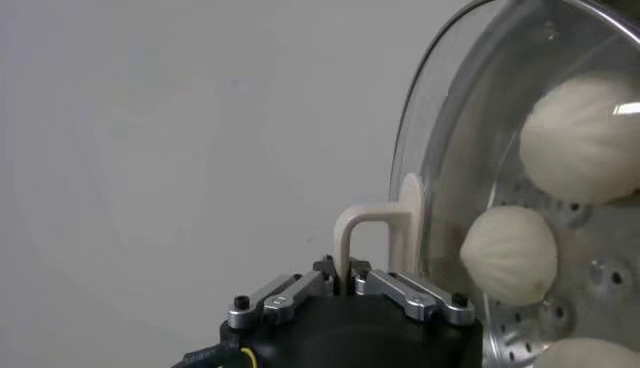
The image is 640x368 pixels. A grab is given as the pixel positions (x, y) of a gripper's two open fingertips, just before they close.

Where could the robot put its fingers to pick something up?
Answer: [[507, 198], [514, 315]]

